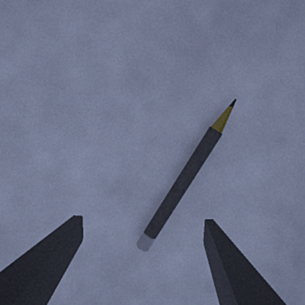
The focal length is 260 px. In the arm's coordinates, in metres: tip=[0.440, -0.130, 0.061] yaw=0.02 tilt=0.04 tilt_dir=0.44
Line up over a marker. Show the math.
Marker: at (184, 181)
Where the gripper would land: (147, 186)
Error right in the image ≈ 0.028 m
Error up in the image ≈ 0.008 m
Image right, in the arm's axes = (cos(yaw), sin(yaw)) = (cos(0.02), sin(0.02)) = (1.000, 0.020)
Image up, in the arm's axes = (-sin(yaw), cos(yaw)) = (-0.020, 1.000)
Move = error right · image right + error up · image up = 0.028 · (1.000, 0.020) + 0.008 · (-0.020, 1.000) = (0.028, 0.009) m
New position = tip + move = (0.440, -0.130) + (0.028, 0.009) = (0.468, -0.121) m
Length of the move = √(0.028² + 0.009²) = 0.029 m
Lined up to begin with (within 0.02 m)? 0.029 ≥ 0.02, so no
